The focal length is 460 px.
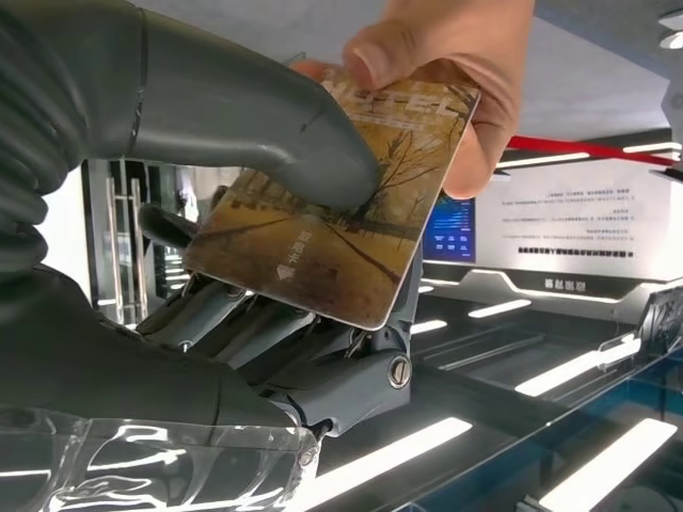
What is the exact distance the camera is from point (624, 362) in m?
4.36

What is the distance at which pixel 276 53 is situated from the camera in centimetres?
315.4

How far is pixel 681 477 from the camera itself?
8.918 feet

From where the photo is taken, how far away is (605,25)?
273.1cm

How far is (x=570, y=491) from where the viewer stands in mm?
2321

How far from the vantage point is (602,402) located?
353.2cm

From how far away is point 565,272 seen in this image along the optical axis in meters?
6.94

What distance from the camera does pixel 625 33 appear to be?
2.85 metres

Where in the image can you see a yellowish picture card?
[335, 224]
